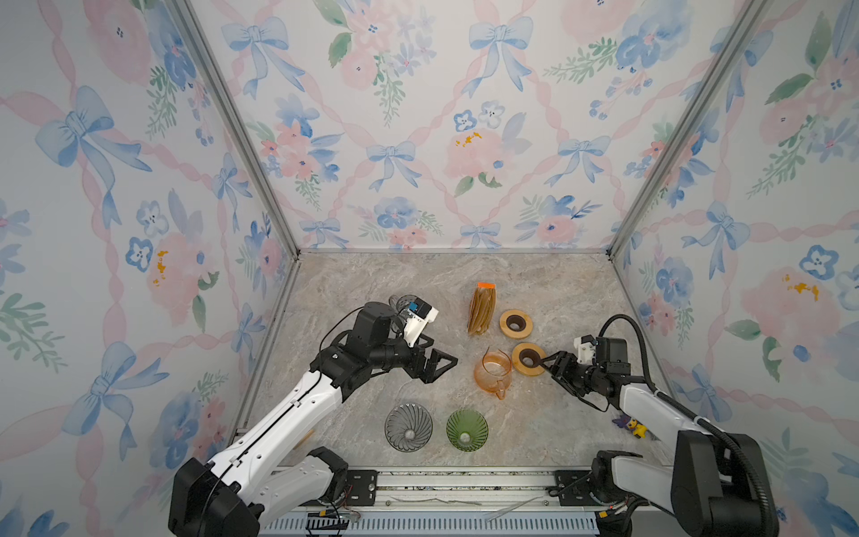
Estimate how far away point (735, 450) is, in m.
0.418
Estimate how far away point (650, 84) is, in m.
0.853
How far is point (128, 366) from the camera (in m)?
0.579
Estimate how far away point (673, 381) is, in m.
0.972
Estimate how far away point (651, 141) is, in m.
0.968
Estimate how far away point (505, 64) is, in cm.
82.7
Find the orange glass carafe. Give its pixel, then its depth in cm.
(490, 377), 95.2 cm
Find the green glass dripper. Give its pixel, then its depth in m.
(466, 430), 0.827 m
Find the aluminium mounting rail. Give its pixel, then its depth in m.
(369, 491), 0.750 m
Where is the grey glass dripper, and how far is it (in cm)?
(409, 427), 82.3 cm
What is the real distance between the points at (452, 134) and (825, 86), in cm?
74.4
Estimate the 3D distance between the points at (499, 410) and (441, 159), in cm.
73.9
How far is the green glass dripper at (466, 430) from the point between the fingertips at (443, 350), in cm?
24.1
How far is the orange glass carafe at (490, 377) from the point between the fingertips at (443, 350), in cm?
28.1
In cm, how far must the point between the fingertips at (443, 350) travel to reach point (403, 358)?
11.8
